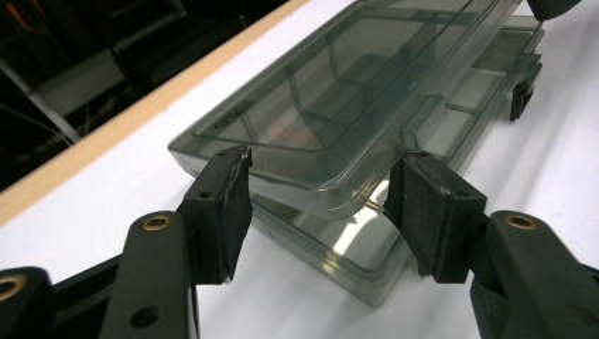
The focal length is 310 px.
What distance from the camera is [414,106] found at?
0.112 m

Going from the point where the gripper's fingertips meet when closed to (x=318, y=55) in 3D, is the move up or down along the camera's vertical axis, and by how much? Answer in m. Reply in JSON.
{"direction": "up", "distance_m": 0.089}

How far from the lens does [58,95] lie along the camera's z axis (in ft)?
4.166

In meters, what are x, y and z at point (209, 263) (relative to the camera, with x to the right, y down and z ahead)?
(-0.023, 0.025, 0.080)

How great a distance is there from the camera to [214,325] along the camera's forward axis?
0.146m

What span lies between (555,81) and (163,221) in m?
0.252

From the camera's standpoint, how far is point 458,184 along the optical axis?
0.080 metres

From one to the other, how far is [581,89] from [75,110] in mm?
1804

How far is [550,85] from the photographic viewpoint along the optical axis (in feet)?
0.661

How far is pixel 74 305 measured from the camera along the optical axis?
0.065 meters

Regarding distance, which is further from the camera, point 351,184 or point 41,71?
point 41,71

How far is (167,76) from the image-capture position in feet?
3.247

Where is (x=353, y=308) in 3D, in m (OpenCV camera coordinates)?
(0.024, 0.062, 0.136)

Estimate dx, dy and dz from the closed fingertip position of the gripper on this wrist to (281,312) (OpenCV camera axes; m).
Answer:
(-0.018, 0.065, 0.031)

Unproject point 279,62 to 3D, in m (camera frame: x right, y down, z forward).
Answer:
(-0.014, -0.075, 0.216)

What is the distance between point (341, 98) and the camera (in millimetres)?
236

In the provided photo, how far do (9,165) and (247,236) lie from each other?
1872 mm

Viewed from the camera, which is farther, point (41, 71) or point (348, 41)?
point (41, 71)

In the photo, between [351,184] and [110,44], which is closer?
[351,184]

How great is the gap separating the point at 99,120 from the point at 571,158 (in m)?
1.966

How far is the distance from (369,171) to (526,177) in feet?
0.373

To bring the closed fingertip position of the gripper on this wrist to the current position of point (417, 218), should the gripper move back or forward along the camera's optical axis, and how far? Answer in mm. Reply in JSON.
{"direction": "back", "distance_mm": 21}

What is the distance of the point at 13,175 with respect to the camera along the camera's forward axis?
1.424 meters

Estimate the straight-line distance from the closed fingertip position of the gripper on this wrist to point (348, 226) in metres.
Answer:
0.062

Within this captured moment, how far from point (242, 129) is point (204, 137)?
0.095 ft

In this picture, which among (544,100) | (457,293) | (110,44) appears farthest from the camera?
(110,44)

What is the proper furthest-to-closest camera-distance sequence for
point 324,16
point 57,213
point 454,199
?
point 324,16, point 57,213, point 454,199
